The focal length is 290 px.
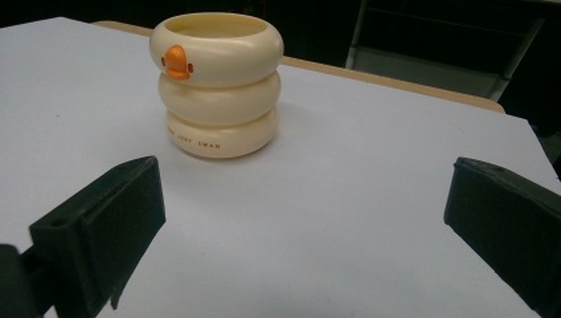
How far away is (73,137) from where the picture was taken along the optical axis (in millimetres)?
262

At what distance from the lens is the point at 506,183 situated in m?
0.07

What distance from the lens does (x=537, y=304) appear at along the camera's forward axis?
63 millimetres

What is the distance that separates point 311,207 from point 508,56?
5.369ft

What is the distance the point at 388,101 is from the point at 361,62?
143.0cm

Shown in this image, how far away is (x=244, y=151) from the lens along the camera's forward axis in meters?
0.24

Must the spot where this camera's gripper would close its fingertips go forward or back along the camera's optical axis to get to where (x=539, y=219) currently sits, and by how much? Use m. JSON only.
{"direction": "back", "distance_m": 0.051}

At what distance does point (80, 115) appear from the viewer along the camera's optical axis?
0.29m

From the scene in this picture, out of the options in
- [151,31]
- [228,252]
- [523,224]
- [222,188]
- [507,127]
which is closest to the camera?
[523,224]

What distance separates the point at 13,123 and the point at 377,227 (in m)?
0.34

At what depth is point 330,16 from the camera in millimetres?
1615

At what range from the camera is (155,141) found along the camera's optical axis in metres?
0.27

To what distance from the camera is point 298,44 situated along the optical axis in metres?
1.70

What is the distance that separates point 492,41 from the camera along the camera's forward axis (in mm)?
1359

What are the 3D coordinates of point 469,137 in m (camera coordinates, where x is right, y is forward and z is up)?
(0.204, 0.309, 0.023)

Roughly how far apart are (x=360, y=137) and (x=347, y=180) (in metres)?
0.07

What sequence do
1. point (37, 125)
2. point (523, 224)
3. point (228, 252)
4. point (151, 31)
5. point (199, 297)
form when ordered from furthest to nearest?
point (151, 31)
point (37, 125)
point (228, 252)
point (199, 297)
point (523, 224)

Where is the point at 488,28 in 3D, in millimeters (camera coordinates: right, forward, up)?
(986, 1346, 614)

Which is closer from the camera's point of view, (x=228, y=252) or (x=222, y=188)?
(x=228, y=252)

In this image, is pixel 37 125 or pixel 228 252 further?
pixel 37 125

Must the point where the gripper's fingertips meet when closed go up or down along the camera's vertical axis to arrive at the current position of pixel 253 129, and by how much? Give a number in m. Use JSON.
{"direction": "up", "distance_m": 0.031}

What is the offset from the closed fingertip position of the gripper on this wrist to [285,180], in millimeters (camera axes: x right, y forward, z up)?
(-5, 123, -11)

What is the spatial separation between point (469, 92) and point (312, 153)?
5.234 feet

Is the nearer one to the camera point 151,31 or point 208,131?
point 208,131

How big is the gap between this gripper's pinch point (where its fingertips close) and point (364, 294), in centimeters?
9.6

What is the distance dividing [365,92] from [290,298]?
0.30 m

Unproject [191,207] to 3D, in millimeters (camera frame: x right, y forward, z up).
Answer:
(-63, 206, -35)
